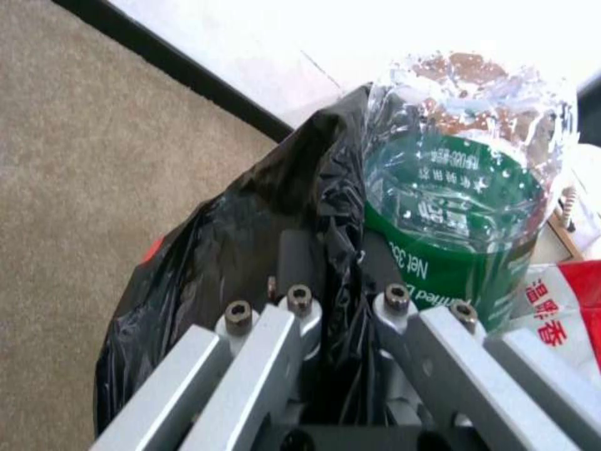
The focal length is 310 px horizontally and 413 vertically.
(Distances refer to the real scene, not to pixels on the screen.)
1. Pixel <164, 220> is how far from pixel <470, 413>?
The distance is about 55 centimetres.
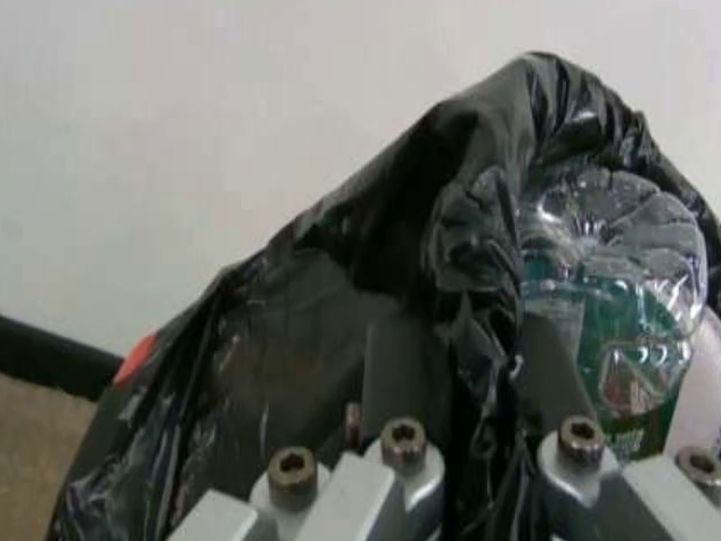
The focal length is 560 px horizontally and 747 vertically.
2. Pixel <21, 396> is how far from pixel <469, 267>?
The distance is about 54 centimetres.
